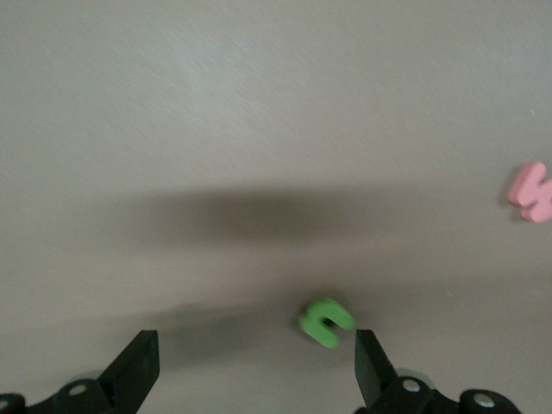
Measured in 3D, the distance from point (156,78) to point (539,166) is 210 mm.
The z-distance from the camera to point (197,222) is 180 mm.
Relative to the camera, point (99,259) sits at a depth of 178 mm.
A straight line from point (99,259) to point (197,222) would be 56 mm long.
Measured from the camera, point (44,65) is 160 mm away.
